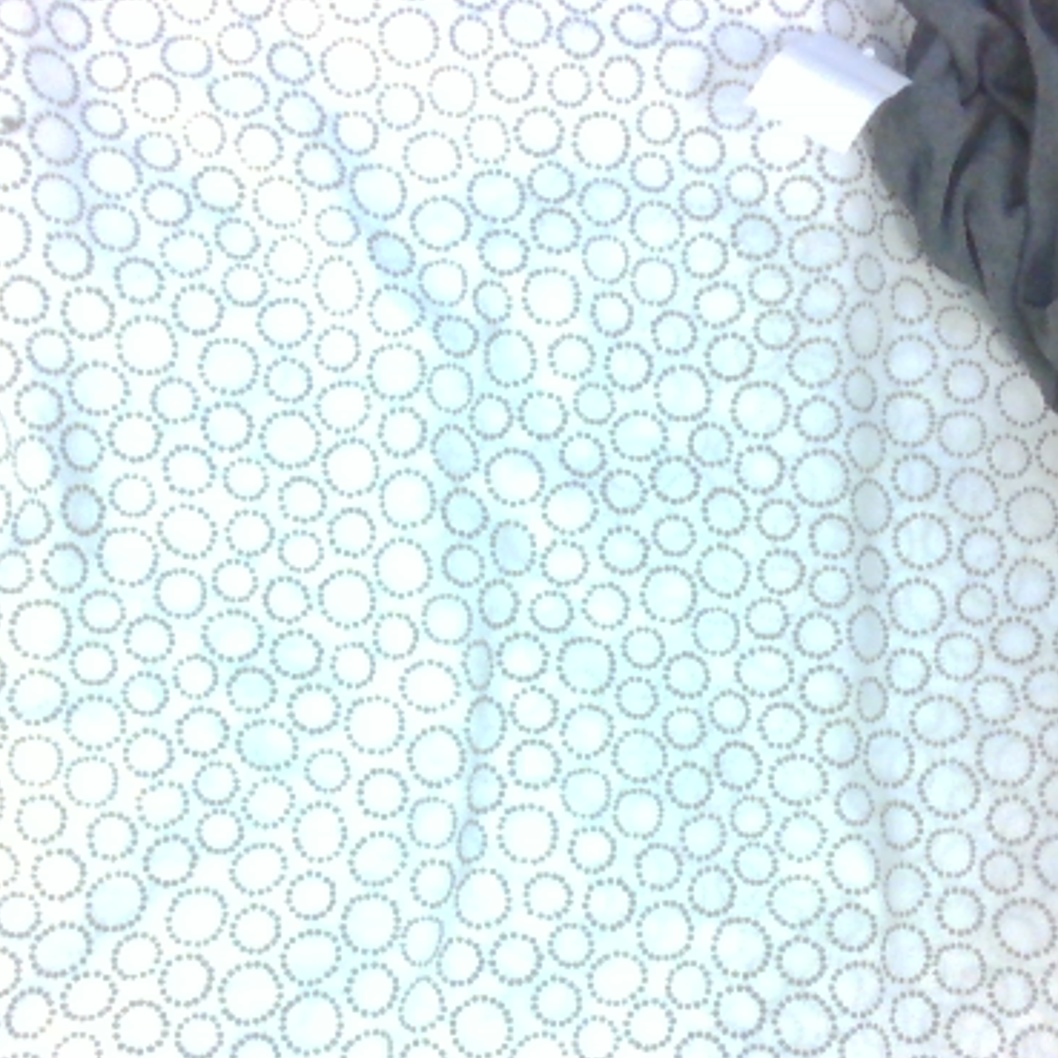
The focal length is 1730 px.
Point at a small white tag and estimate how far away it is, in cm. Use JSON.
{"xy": [827, 84], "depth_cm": 49.3}
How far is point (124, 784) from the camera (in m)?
0.51
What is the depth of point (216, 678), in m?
0.51
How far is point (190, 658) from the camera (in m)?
0.51
